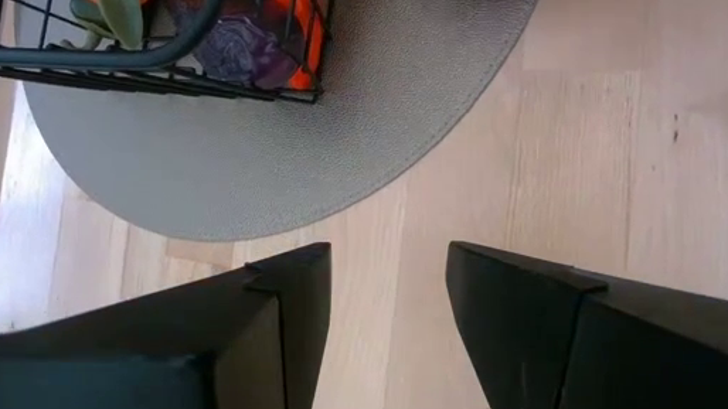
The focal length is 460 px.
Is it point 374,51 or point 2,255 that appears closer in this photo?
point 374,51

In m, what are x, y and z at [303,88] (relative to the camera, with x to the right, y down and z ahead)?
(-0.030, -0.057, 0.222)

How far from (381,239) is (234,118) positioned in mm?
114

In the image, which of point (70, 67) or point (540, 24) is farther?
point (540, 24)

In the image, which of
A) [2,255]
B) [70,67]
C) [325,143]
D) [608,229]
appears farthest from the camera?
[2,255]

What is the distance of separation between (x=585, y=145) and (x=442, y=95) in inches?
2.72

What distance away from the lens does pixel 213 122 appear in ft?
0.88

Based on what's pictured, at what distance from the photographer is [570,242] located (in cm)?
19.9

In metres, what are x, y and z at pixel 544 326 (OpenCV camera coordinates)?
(0.026, 0.018, 0.069)

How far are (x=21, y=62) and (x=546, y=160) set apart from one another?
0.659ft

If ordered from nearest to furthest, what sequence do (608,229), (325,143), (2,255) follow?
(608,229), (325,143), (2,255)

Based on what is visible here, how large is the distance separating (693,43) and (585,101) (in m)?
0.05

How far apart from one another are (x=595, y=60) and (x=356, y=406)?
0.632ft

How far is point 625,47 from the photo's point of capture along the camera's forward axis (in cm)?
20.5

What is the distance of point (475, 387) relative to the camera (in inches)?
7.90

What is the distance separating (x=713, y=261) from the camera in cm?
18.3

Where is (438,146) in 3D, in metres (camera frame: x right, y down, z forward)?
(0.036, -0.028, 0.224)

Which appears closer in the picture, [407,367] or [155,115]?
[407,367]

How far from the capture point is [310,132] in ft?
0.81

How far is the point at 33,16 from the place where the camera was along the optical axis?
1.052 feet

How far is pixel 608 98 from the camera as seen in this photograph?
0.20m

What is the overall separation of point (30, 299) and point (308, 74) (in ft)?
0.78

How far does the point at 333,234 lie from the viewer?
0.762 ft
